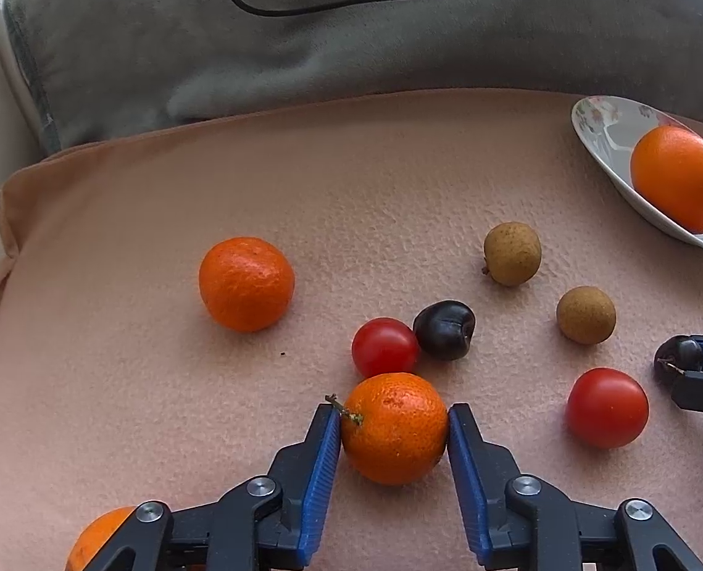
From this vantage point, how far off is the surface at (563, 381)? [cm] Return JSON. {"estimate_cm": 13.5}
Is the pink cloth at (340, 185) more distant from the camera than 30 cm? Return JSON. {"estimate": false}
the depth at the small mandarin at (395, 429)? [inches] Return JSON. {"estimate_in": 4.1}
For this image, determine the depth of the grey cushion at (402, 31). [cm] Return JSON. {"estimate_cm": 20.7}
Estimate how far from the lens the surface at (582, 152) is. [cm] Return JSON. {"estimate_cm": 22.7}
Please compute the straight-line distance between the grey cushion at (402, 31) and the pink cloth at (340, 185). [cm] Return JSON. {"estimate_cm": 11.6}
